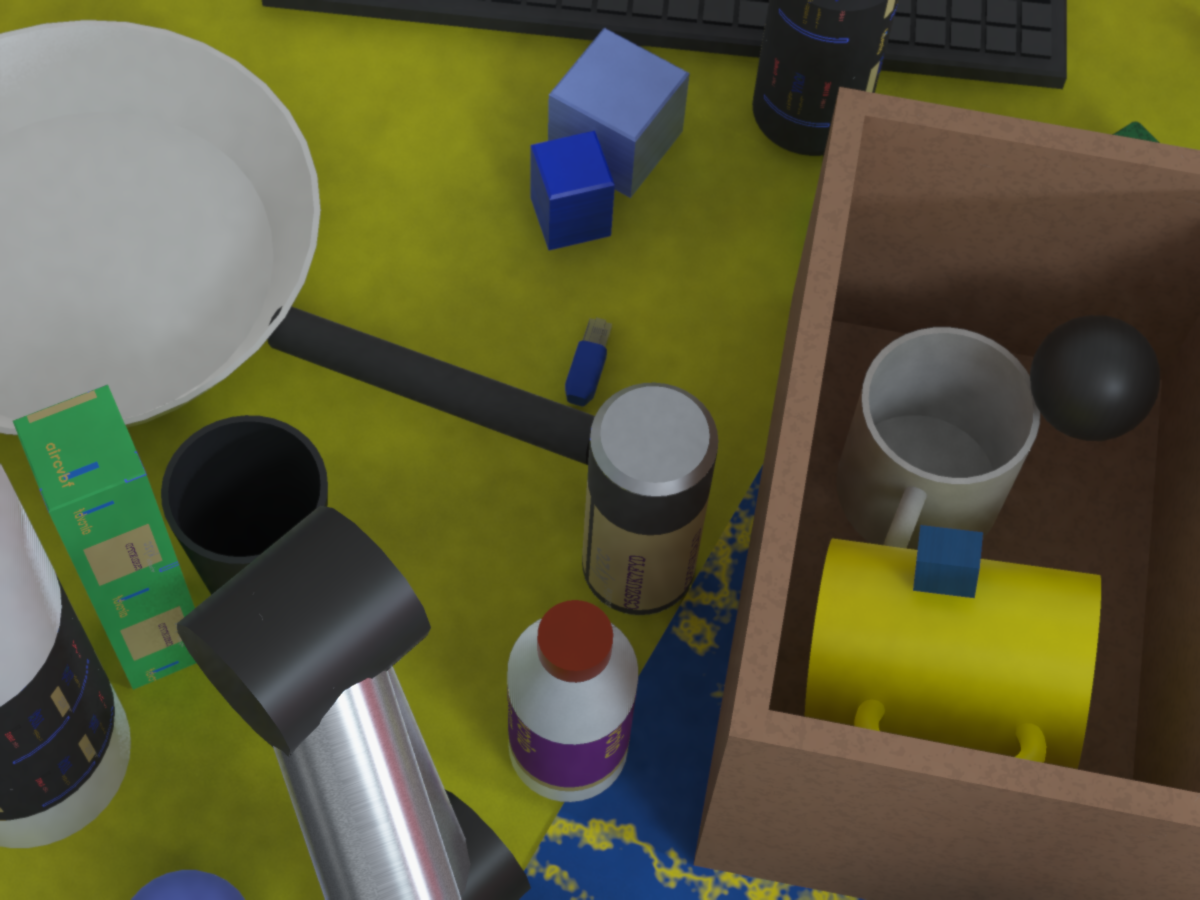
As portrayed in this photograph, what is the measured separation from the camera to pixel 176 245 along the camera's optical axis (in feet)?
3.362

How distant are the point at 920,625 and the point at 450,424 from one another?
274 millimetres

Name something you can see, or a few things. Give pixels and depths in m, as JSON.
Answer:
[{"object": "mug", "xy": [956, 654], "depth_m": 0.819}, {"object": "block", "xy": [571, 190], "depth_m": 0.995}]

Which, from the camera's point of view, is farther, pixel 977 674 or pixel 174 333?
pixel 174 333

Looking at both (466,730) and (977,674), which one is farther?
(466,730)

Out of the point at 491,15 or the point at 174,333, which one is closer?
the point at 174,333

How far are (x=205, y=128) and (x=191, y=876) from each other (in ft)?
1.334

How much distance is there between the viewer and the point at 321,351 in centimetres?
95.2

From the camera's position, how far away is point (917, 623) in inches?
32.45

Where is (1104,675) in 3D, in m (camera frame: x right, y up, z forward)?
(0.232, -0.104, 0.935)

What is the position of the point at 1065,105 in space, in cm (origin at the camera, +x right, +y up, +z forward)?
(25.0, 18.5, 109.0)

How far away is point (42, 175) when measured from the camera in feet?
3.416

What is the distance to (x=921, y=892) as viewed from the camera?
862 mm

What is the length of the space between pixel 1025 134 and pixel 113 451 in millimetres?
403

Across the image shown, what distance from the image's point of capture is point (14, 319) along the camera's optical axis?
1.002 meters

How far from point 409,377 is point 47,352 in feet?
0.632

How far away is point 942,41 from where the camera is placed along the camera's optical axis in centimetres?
108.5

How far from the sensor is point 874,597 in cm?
83.1
